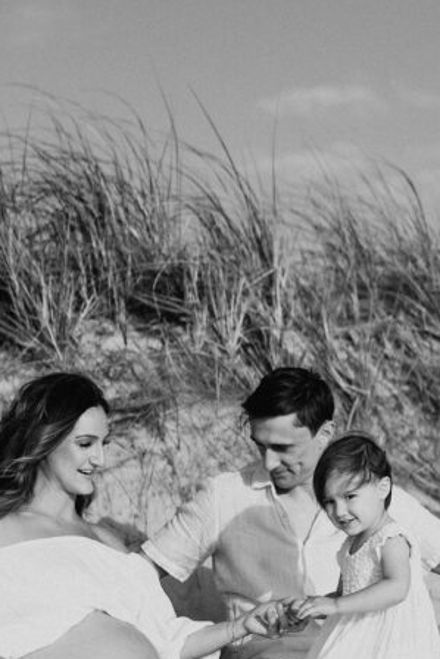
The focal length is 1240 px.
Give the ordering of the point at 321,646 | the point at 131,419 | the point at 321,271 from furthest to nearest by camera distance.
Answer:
the point at 321,271 → the point at 131,419 → the point at 321,646

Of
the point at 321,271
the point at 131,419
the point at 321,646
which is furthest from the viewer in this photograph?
the point at 321,271

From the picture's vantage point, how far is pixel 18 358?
599 cm

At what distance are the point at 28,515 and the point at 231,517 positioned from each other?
2.46ft

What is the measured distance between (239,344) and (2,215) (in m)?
1.41

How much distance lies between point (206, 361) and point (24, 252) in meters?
1.05

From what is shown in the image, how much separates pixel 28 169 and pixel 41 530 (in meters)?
3.09

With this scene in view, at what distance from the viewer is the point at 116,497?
18.3 feet

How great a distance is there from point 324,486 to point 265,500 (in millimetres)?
751

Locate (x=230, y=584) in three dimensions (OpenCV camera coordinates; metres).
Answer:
(0.04, 0.93, 4.52)

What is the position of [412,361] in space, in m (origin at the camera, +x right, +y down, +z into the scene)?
(1.02, 0.17, 6.52)

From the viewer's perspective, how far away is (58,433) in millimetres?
4158

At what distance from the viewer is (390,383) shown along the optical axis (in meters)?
6.49

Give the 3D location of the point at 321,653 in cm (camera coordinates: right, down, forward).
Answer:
(31, 100, 380)

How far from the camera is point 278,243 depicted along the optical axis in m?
6.75

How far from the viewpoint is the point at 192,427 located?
589cm

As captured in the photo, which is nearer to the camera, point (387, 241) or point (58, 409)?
point (58, 409)

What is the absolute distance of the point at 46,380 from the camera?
4.20 metres

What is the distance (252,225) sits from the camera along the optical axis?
22.5 feet

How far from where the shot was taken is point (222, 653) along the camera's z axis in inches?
189

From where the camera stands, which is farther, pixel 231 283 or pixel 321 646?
pixel 231 283

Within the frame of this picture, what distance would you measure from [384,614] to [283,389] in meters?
0.89
